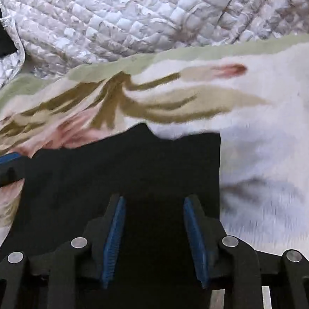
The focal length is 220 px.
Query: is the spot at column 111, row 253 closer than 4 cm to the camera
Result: no
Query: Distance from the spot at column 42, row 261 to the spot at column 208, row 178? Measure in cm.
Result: I'd say 12.6 cm.
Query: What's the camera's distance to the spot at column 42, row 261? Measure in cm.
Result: 7.1 cm.
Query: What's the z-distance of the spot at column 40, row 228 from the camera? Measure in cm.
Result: About 17.7 cm.
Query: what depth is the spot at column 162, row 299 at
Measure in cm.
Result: It's roughly 12.1 cm from the lens.
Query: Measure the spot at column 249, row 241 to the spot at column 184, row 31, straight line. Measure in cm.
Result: About 38.3 cm apart.
